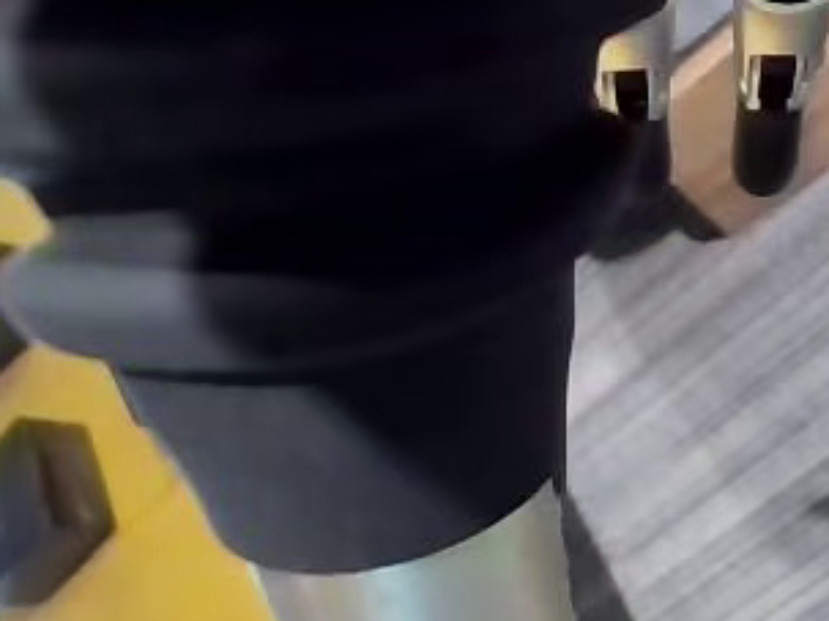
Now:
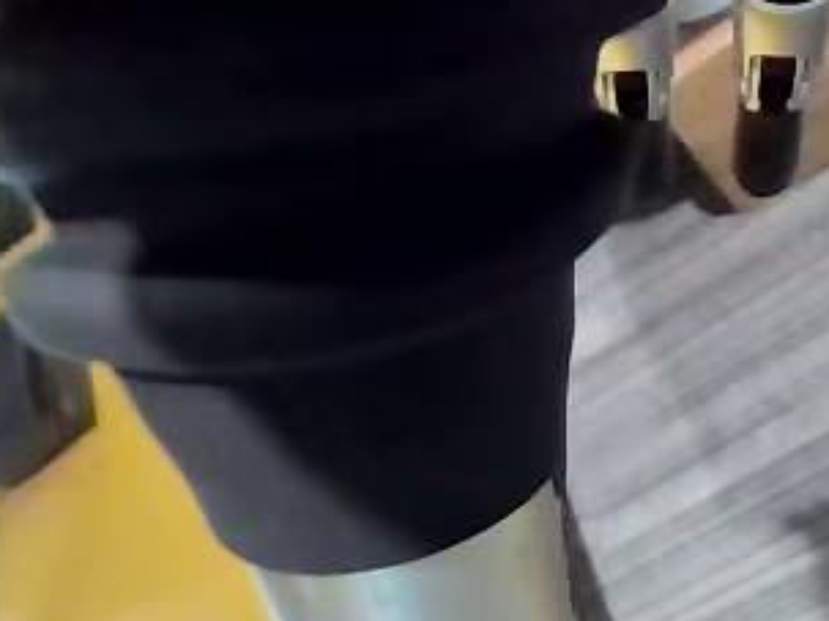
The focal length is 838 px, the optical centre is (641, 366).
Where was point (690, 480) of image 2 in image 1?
[715, 508]
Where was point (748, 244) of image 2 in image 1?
[742, 266]
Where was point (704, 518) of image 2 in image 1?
[734, 545]
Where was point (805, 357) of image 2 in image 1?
[814, 371]
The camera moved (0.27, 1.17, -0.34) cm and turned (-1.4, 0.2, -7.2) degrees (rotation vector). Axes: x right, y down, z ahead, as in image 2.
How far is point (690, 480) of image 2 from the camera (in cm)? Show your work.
Match in image 1: (715, 508)
Lens distortion: small
With the camera's turn undone = (715, 508) rotated by (1.4, -0.2, 7.2) degrees = (695, 495)
Disparity in y = 495 - 480 = 15 px
Pixels from centre = 495 - 366 = 129 px
Depth = (focal length * move down - pixels from centre * move ahead) / disparity = (838 * 1.17 - 129 * (-0.34)) / 15 = (980.46 - (-43.86)) / 15 = 1024.32 / 15 = 68.3 cm
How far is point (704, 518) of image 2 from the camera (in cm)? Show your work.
Match in image 1: (734, 545)
Lens distortion: small
With the camera's turn undone = (734, 545) rotated by (1.4, -0.2, 7.2) degrees = (709, 534)
Disparity in y = 534 - 518 = 16 px
Pixels from centre = 534 - 366 = 168 px
Depth = (focal length * move down - pixels from centre * move ahead) / disparity = (838 * 1.17 - 168 * (-0.34)) / 16 = (980.46 - (-57.12)) / 16 = 1037.58 / 16 = 64.8 cm
